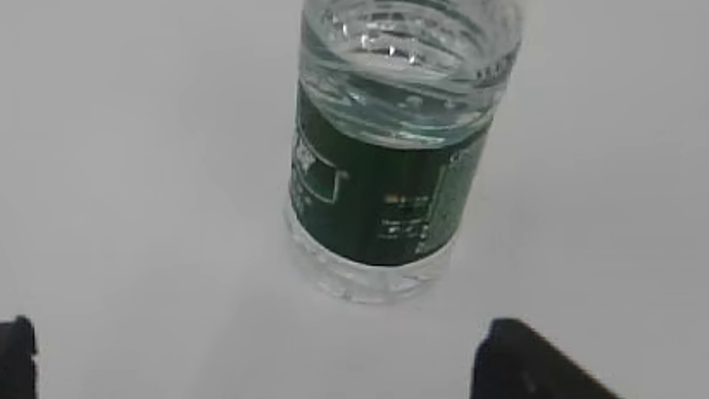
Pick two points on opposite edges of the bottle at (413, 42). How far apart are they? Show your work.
True size ≈ 5.7 cm
Edges: (301, 34), (518, 51)
Size in the image = √((518 − 301)² + (51 − 34)²) = 218 px
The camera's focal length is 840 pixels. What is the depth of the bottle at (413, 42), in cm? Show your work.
Distance from the camera = focal length × true size / size in the image = 840 × 5.7 / 218 = 22.0 cm
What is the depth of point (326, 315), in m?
0.284
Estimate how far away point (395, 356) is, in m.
0.274
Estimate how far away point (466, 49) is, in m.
0.217
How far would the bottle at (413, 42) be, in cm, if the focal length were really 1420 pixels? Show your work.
Distance from the camera = focal length × true size / size in the image = 1420 × 5.7 / 218 = 37.1 cm
